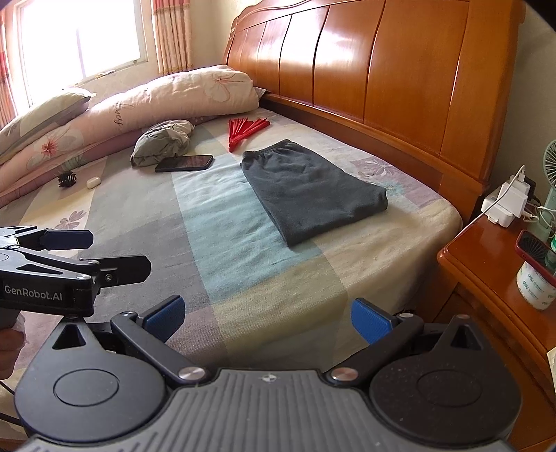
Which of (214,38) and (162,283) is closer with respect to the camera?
(162,283)

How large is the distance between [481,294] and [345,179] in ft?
1.038

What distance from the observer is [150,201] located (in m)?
0.539

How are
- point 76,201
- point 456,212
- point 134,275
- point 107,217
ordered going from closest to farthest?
point 134,275 → point 456,212 → point 107,217 → point 76,201

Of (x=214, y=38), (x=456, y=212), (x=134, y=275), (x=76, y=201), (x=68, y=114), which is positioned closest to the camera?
(x=134, y=275)

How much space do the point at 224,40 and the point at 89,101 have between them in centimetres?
161.9

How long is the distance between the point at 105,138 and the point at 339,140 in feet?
2.820

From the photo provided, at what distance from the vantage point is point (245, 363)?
301 millimetres

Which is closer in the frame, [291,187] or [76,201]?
[291,187]

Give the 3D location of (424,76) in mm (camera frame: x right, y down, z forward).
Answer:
(336, -349, 403)

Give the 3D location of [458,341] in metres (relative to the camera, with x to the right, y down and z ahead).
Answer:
(0.071, 0.039, 0.072)

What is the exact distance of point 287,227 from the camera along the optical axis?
1.304 ft

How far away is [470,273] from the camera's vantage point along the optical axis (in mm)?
279

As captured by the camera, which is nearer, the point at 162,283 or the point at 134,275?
the point at 134,275

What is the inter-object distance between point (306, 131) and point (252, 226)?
1.666 ft

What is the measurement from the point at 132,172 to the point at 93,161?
13.73 inches

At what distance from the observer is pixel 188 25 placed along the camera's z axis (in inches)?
68.73

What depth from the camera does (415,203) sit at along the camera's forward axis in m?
0.443

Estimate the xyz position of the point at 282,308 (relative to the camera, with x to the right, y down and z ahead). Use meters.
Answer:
(0.017, 0.087, 0.316)

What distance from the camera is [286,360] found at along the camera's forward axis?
32.9 centimetres

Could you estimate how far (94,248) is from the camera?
0.431 m

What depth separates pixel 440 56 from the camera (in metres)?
0.347

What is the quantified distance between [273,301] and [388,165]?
0.457 meters
